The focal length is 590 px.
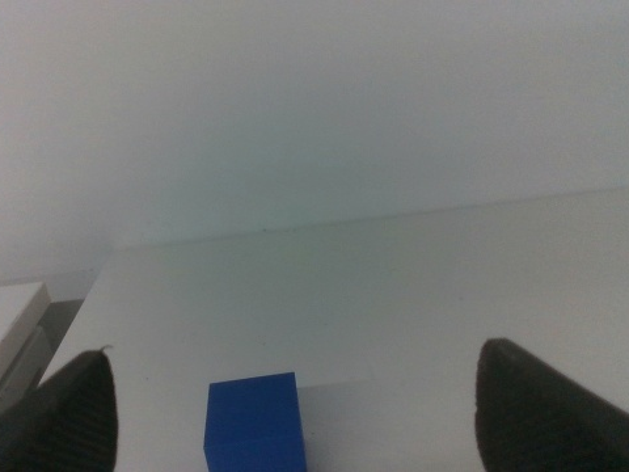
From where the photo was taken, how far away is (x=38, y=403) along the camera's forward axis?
0.09m

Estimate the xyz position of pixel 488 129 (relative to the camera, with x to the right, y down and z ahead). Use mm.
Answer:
(174, -108, 610)

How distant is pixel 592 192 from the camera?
649 mm

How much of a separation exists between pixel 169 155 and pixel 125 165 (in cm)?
4.8

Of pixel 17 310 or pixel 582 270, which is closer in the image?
pixel 582 270

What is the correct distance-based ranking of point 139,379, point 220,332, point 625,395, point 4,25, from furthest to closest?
1. point 4,25
2. point 220,332
3. point 139,379
4. point 625,395

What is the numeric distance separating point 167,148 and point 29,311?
20.7 centimetres

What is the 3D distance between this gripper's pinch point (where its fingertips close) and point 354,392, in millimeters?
294

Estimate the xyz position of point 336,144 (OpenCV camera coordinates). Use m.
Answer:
(0.022, -0.093, 0.607)

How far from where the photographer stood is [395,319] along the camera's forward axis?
475mm

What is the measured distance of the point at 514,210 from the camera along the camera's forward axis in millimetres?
630

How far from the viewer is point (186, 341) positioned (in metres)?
0.48

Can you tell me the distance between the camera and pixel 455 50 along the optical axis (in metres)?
0.57

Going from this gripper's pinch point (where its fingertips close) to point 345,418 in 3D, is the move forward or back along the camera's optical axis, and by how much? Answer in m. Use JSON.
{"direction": "forward", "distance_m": 0.261}

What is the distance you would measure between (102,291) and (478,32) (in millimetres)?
437

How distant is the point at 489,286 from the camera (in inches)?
19.78

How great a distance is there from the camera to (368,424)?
14.74 inches

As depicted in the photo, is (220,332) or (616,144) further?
(616,144)

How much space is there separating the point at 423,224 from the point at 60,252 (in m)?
0.40

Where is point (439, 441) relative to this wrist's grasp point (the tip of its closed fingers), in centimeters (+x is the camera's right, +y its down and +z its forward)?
(7.7, 9.2, 23.8)

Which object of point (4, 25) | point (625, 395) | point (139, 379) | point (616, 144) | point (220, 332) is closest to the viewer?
point (625, 395)

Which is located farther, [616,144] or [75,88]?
[616,144]

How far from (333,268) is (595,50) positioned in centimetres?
32.4

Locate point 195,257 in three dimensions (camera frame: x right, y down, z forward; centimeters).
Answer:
(-12.4, 2.3, 61.5)

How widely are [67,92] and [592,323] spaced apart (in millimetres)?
502

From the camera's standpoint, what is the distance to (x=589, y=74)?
1.942ft

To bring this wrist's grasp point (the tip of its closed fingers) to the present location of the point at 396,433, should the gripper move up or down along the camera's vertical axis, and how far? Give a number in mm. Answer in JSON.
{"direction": "down", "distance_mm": 91}
